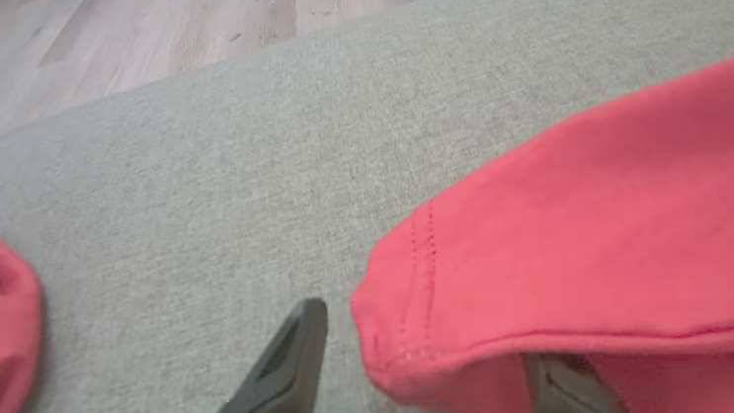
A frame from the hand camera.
From the camera's viewpoint, is the surface at (107,398) closer in than the surface at (258,171)? Yes
what is distance of the surface at (261,154) to the camera
[meters] Roughly is fine. Tell me briefly. I'd say 0.20 m.
How far is the surface at (582,386) away from the surface at (242,29) (meters)? Roughly is fine. Tell me briefly. Around 1.33 m.
Compute the depth of the surface at (582,386) in camera coordinates. [meters] Roughly is fine. Tell me briefly. Depth: 0.07 m.
Work out how far the surface at (242,29) is from the camera's viewpoint. [meters] Roughly is fine. Tell me briefly. Estimated at 1.28 m.
Using depth, how far is the surface at (331,308) from the surface at (258,171) (meters)? Roughly is fine. Tell me briefly. 0.08 m
Give me the depth of the surface at (185,23). [meters] Roughly is fine. Tell me briefly. Estimated at 1.40 m.
